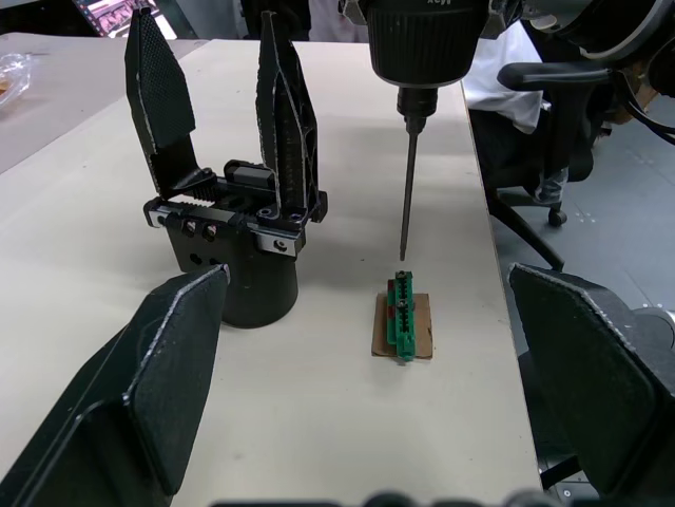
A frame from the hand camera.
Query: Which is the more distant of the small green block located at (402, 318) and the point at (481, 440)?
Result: The small green block located at (402, 318)
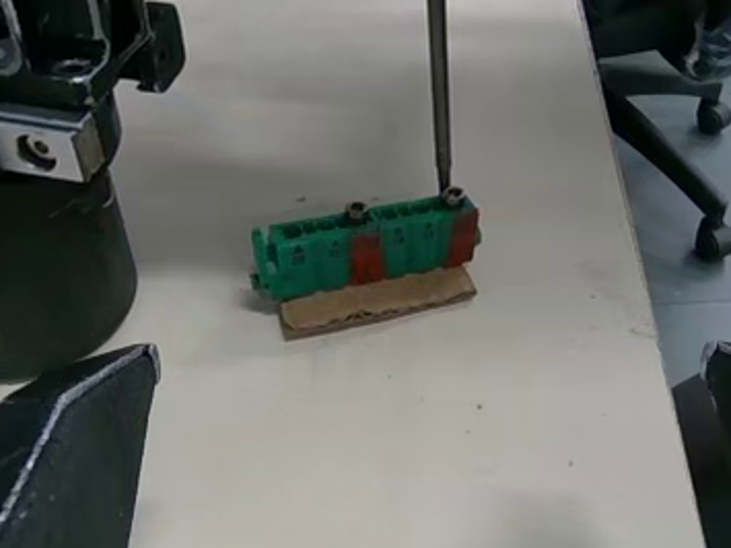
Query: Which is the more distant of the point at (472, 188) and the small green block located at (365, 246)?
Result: The point at (472, 188)
